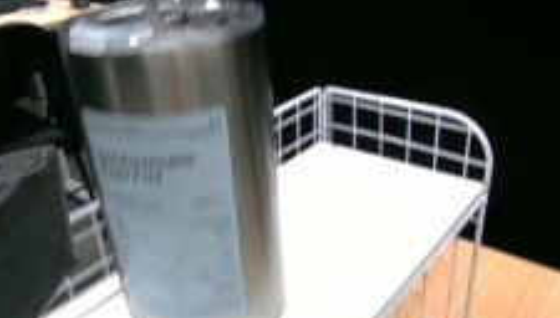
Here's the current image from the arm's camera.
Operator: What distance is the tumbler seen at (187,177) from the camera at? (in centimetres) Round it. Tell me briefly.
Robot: 22 centimeters from the camera.
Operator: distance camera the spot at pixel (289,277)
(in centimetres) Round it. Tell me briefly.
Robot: Approximately 32 centimeters.
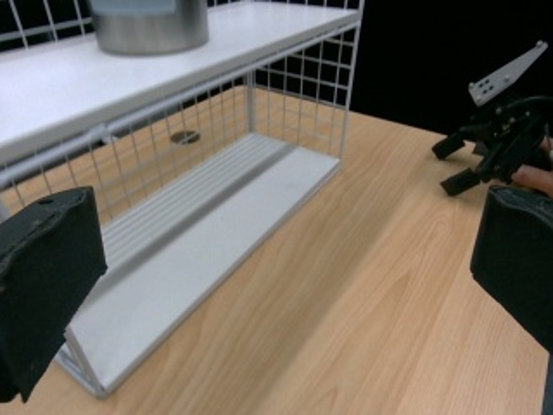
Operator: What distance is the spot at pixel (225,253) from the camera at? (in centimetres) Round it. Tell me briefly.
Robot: 38 centimeters from the camera.
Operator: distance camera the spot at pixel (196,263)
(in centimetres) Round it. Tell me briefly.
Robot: Approximately 37 centimeters.
